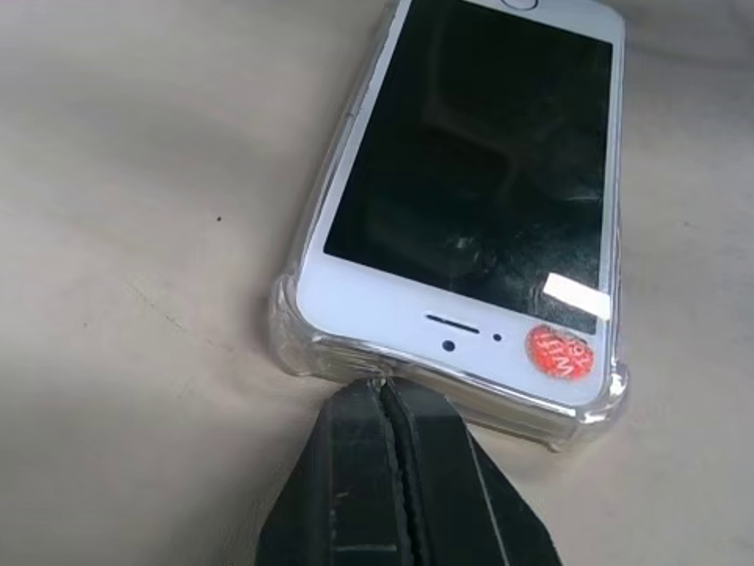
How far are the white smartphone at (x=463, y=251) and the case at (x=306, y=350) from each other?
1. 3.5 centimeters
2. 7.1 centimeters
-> 1.
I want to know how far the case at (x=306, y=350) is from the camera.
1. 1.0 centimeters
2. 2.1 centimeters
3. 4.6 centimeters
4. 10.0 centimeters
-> 4.
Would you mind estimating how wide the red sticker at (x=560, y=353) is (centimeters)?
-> 1.1 centimeters
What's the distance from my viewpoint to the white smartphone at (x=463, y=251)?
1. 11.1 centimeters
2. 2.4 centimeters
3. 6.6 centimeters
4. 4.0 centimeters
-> 1.
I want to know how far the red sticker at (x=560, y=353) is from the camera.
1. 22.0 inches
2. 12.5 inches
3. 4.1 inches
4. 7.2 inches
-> 3.
